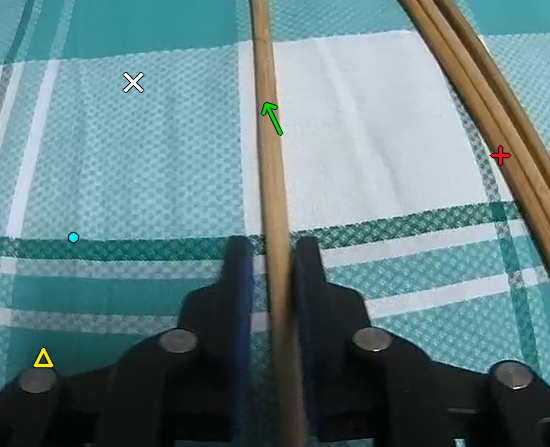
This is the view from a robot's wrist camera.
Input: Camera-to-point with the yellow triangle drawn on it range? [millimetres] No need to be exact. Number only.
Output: 117
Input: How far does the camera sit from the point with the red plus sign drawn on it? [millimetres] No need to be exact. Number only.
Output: 138
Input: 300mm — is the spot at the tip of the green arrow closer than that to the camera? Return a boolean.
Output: true
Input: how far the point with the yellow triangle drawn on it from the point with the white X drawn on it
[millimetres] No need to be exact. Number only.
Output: 98
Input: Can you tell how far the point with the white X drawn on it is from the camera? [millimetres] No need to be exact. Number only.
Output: 153
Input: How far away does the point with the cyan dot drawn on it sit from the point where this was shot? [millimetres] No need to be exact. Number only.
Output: 131
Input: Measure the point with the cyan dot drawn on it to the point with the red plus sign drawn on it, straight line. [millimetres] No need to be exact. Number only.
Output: 138
